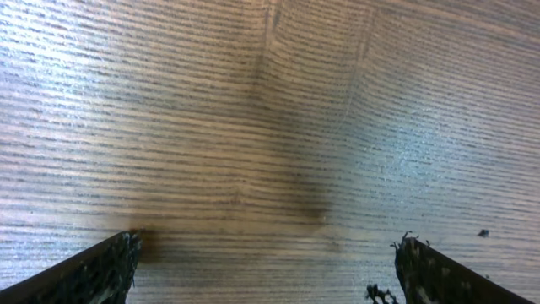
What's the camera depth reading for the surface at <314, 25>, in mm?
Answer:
Around 96 mm.
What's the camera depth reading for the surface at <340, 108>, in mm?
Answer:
Around 105 mm.
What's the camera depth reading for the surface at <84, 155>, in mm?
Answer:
Around 88 mm.
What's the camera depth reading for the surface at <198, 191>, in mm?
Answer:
Around 99 mm.
